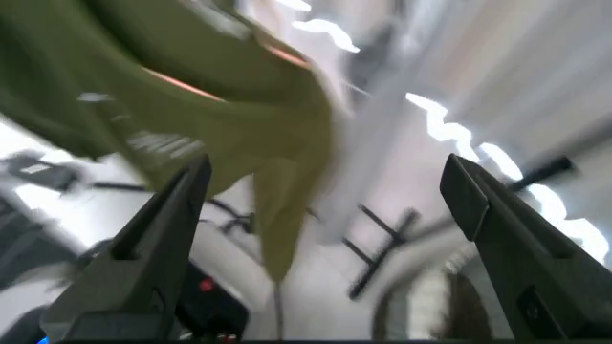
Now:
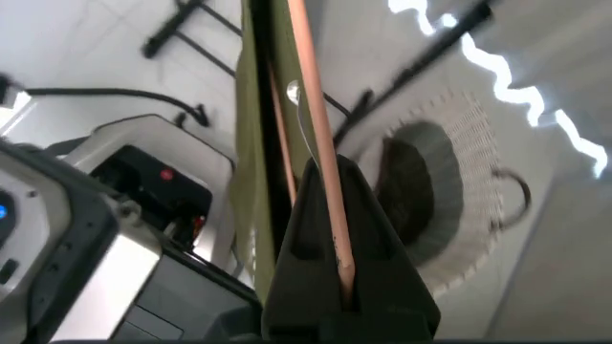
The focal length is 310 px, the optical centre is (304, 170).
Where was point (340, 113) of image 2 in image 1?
[383, 230]
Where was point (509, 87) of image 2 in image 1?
[566, 218]
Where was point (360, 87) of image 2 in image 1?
[405, 206]
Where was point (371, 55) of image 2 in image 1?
[416, 177]
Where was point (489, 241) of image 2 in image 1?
out of view
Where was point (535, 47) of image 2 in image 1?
[588, 181]
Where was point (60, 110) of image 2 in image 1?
[116, 205]
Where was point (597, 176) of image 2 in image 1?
out of view
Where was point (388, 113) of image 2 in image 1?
[435, 236]
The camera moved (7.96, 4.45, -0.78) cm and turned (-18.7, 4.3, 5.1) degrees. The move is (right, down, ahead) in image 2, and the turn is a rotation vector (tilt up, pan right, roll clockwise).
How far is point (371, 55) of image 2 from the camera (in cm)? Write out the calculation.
Match in image 1: (416, 177)
Lens distortion: small
Corrected for the turn = (416, 177) rotated by (18.7, -4.3, -5.1) degrees = (391, 65)
Shift in x = 391 - 371 = 20 px
Pixels from centre = 391 - 304 = 87 px
Depth = (focal length * move right - pixels from centre * move ahead) / shift = (310 * 7.96 - 87 * (-0.78)) / 20 = (2467.6 - (-67.86)) / 20 = 2535.46 / 20 = 126.8 cm
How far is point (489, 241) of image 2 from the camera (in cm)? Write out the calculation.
Match in image 1: out of view, so can't triangulate
Estimated depth ~ 71.7 cm
